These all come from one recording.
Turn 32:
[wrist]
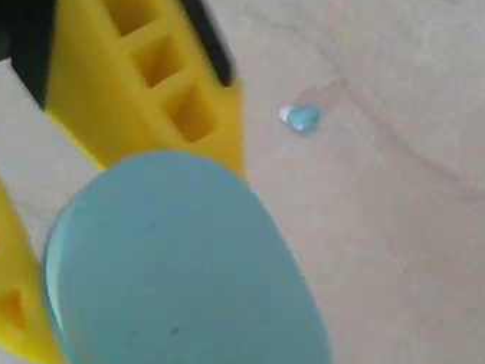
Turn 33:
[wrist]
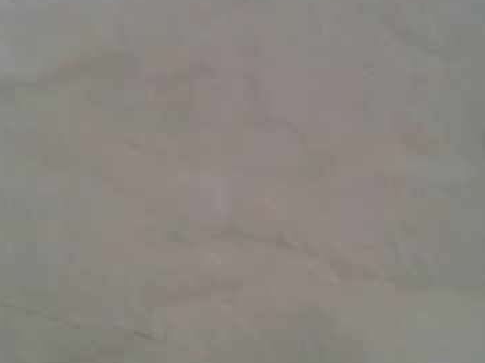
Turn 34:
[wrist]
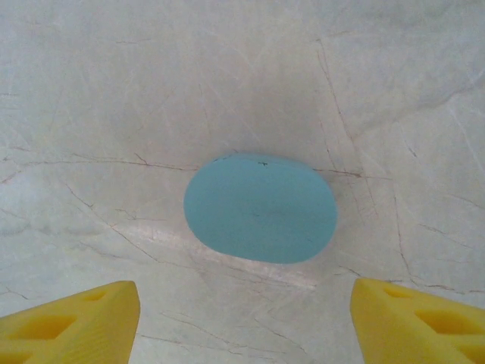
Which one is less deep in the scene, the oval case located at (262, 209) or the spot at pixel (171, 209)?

I'd say the oval case located at (262, 209).

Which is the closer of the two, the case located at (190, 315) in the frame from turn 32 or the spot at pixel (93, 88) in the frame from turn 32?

That's the case located at (190, 315) in the frame from turn 32.

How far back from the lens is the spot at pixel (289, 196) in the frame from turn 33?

0.327 m or so.

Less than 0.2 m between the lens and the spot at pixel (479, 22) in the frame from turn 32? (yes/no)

No

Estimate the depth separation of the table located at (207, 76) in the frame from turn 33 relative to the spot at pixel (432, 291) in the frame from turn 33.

Roughly 0.051 m farther from the camera.

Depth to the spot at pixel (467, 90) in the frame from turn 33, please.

That's 0.331 m.

